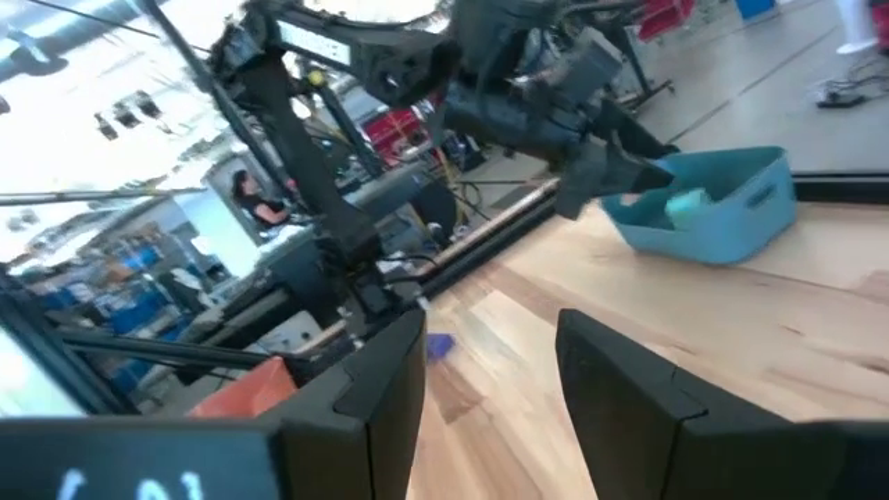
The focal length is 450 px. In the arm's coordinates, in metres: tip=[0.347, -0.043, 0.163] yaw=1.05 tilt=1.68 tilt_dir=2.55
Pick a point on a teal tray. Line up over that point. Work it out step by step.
Teal tray: at (714, 243)
Spot straight below the gripper: below the picture
Error right in the picture ≈ 0.165 m
Error up in the picture ≈ 0.264 m
Picture right, in the arm's axes = (cos(yaw), sin(yaw)) = (cos(1.05), sin(1.05)) = (0.498, 0.867)
Picture up, in the arm's axes = (-sin(yaw), cos(yaw)) = (-0.867, 0.498)
Move = error right × picture right + error up × picture up = 0.165 × (0.498, 0.867) + 0.264 × (-0.867, 0.498) = (-0.147, 0.275) m
Target = tip + move = (0.347, -0.043) + (-0.147, 0.275) = (0.200, 0.232) m
Length of the move = √((-0.147)² + 0.275²) = 0.312 m
Already lined up (within 0.02 m)? 0.312 ≥ 0.02, so no
